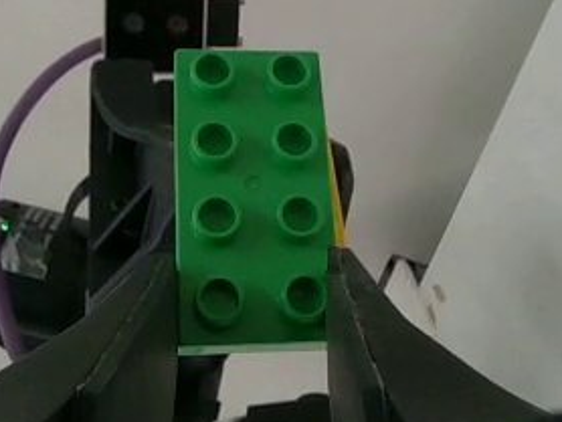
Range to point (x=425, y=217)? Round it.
about 78 centimetres

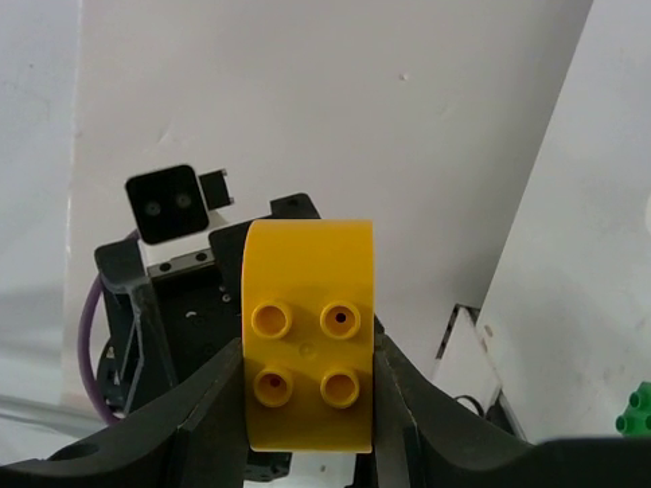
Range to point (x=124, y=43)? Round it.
about 63 centimetres

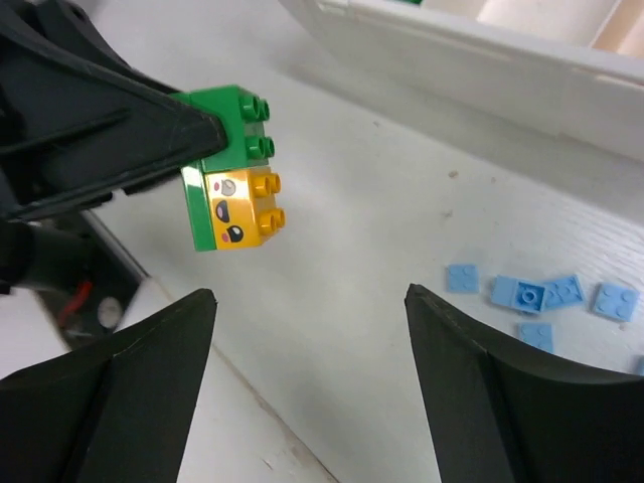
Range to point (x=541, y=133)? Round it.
about 23 centimetres

